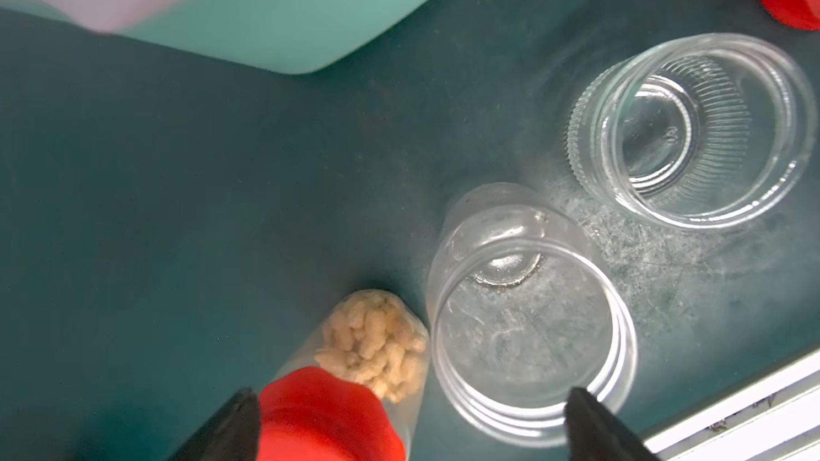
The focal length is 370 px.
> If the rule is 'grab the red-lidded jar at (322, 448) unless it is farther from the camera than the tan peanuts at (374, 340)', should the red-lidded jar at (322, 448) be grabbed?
Yes
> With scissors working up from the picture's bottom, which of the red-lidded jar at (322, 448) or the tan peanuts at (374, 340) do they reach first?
The red-lidded jar
